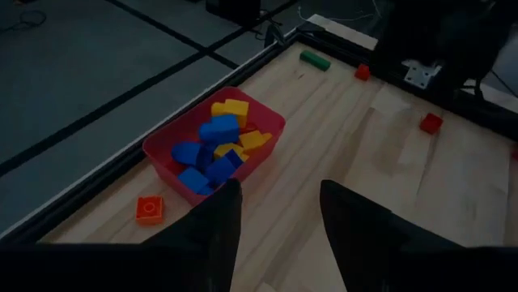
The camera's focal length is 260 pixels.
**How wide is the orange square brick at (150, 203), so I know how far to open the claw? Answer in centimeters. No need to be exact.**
About 3 centimeters, judging by the image.

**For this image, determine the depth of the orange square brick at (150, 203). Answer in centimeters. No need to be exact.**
The orange square brick at (150, 203) sits about 34 centimeters away.

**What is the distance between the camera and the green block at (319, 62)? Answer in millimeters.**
It's roughly 625 millimeters from the lens.

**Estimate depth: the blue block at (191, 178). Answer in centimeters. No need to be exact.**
About 36 centimeters.

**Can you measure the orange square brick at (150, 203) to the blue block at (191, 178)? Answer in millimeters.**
Roughly 62 millimeters in a straight line.

